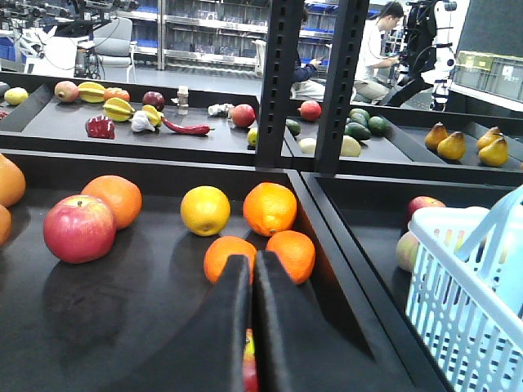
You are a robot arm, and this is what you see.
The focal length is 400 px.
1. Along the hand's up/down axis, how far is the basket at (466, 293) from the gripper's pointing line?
Target offset 17.9 cm down.
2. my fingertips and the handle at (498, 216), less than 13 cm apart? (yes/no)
No.
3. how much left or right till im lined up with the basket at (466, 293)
Looks like 21.4 cm right.
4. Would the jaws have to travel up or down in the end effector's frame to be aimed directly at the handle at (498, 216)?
You'd move down.
